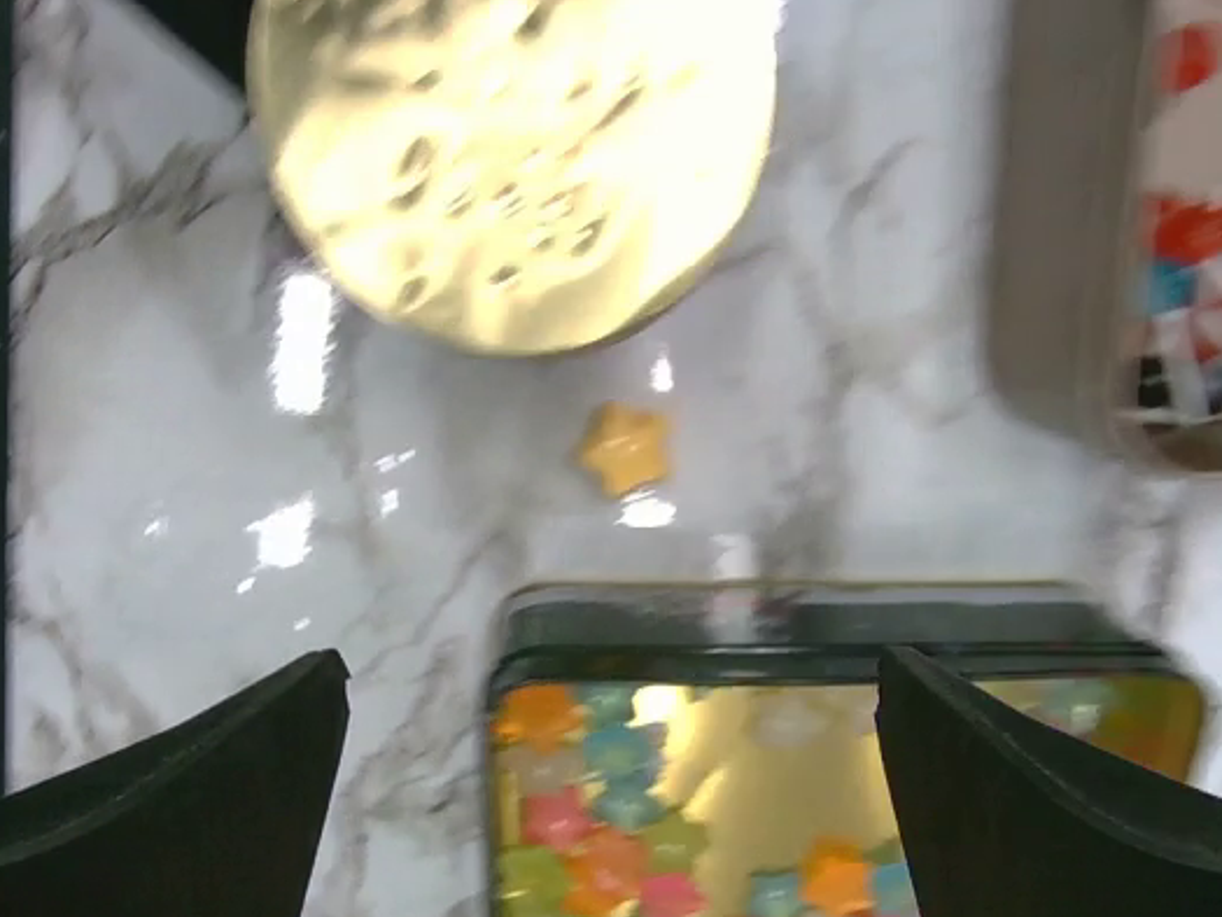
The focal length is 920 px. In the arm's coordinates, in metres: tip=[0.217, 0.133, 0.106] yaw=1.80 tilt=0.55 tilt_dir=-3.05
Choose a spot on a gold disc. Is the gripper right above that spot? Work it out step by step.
Gold disc: pixel (516, 166)
Where the gripper would land: (591, 508)
Offset right in the picture: about -0.012 m
Offset up in the picture: about 0.079 m
Picture right, in the arm's axes = (cos(yaw), sin(yaw)) = (cos(1.80), sin(1.80)) = (-0.227, 0.974)
Picture up, in the arm's axes = (-sin(yaw), cos(yaw)) = (-0.974, -0.227)
Move = offset right * picture right + offset up * picture up = -0.012 * (-0.227, 0.974) + 0.079 * (-0.974, -0.227) = (-0.074, -0.030) m
Target = tip + move = (0.217, 0.133) + (-0.074, -0.030) = (0.143, 0.103) m
Distance to move = sqrt((-0.074)^2 + (-0.030)^2) = 0.080 m
Lined up (within 0.02 m)? 0.080 >= 0.02, so no
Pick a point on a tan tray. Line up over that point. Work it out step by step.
Tan tray: pixel (1083, 78)
Where the gripper would land: (591, 508)
Offset right in the picture: about 0.099 m
Offset up in the picture: about 0.097 m
Picture right, in the arm's axes = (cos(yaw), sin(yaw)) = (cos(1.80), sin(1.80)) = (-0.227, 0.974)
Picture up, in the arm's axes = (-sin(yaw), cos(yaw)) = (-0.974, -0.227)
Move = offset right * picture right + offset up * picture up = 0.099 * (-0.227, 0.974) + 0.097 * (-0.974, -0.227) = (-0.117, 0.074) m
Target = tip + move = (0.217, 0.133) + (-0.117, 0.074) = (0.100, 0.207) m
Distance to move = sqrt((-0.117)^2 + 0.074^2) = 0.138 m
Already lined up (within 0.02 m)? 0.138 >= 0.02, so no
